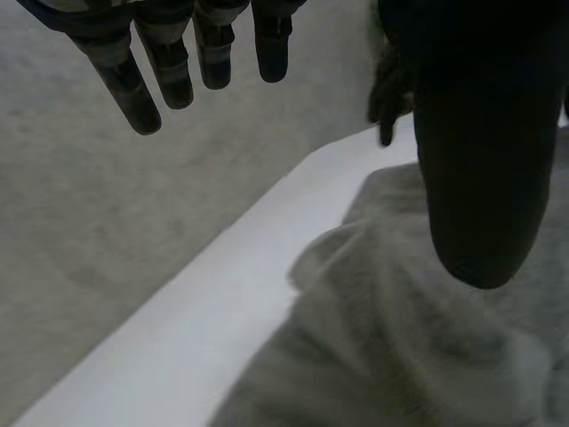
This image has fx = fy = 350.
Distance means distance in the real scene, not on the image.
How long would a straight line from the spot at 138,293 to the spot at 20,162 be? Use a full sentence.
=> The spot at 138,293 and the spot at 20,162 sit about 28.7 centimeters from each other.
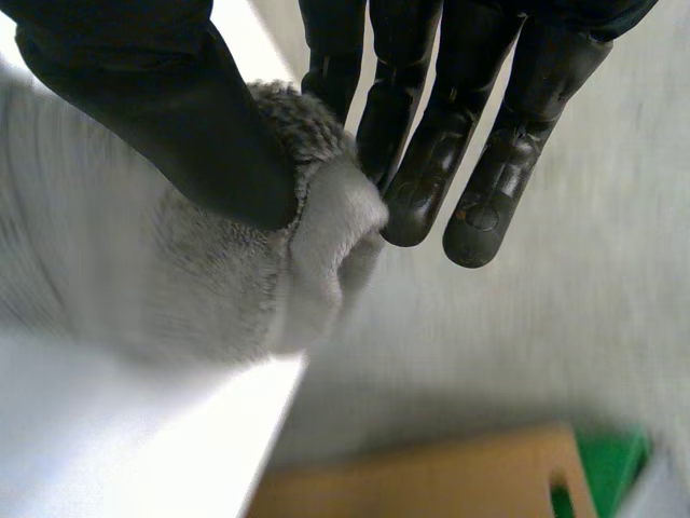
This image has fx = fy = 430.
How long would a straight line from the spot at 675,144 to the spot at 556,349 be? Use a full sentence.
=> The spot at 675,144 and the spot at 556,349 sit about 36.0 centimeters from each other.
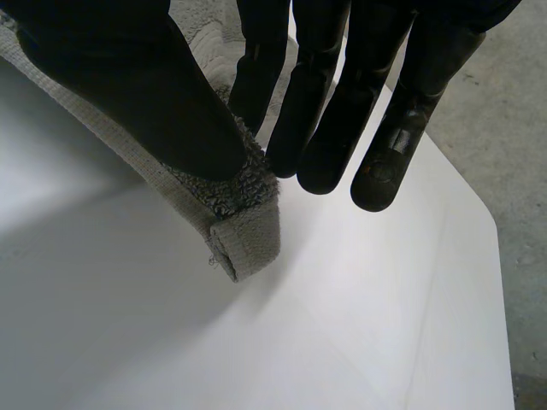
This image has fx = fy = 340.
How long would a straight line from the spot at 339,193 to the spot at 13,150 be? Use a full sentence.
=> The spot at 339,193 and the spot at 13,150 sit about 21.6 centimeters from each other.
